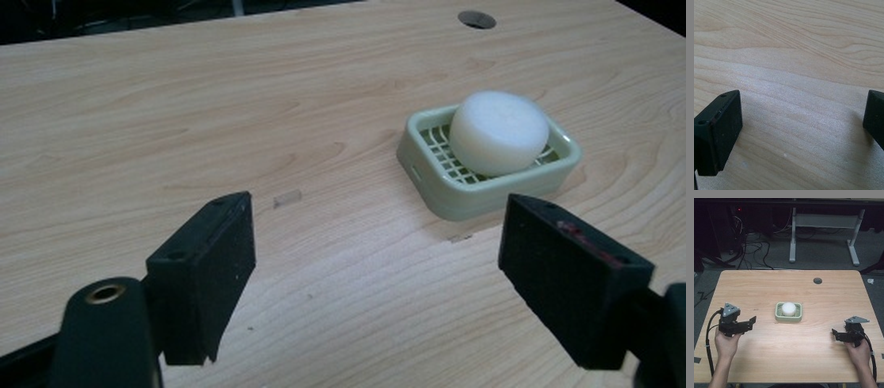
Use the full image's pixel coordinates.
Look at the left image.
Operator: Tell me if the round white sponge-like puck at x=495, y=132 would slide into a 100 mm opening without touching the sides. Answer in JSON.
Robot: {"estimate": true}
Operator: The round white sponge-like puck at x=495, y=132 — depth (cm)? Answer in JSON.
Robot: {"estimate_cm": 23.8}
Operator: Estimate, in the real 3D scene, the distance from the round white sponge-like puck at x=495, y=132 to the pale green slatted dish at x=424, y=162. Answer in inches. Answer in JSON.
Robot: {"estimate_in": 2.0}
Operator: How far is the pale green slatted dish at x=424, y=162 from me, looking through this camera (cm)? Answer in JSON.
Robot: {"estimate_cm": 24.9}
